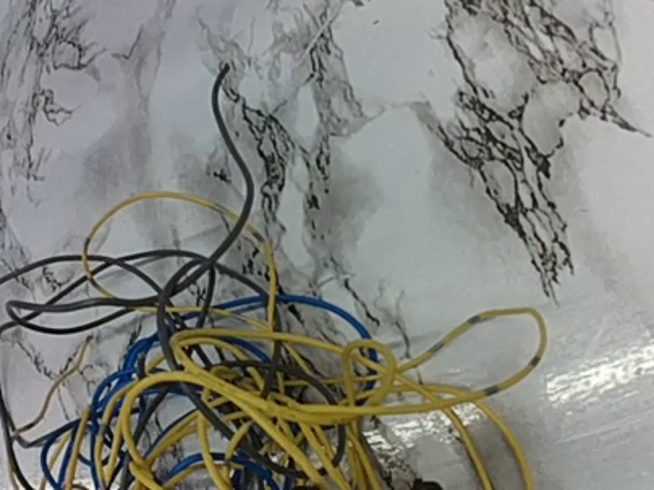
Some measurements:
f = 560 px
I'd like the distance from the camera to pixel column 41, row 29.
254 millimeters.

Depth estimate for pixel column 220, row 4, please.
213 millimeters.

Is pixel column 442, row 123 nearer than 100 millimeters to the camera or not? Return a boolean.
False

